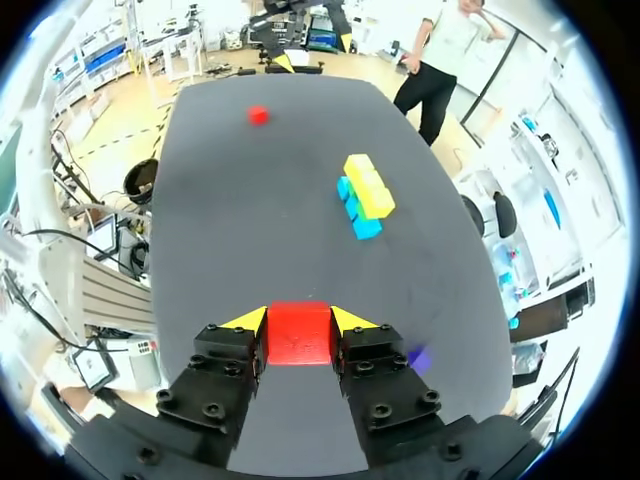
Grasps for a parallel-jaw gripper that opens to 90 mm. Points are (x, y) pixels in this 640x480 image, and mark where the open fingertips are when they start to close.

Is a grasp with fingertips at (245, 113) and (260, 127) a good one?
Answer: Yes

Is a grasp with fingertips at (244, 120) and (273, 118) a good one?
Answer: Yes

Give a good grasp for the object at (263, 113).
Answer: [[246, 119], [271, 118]]

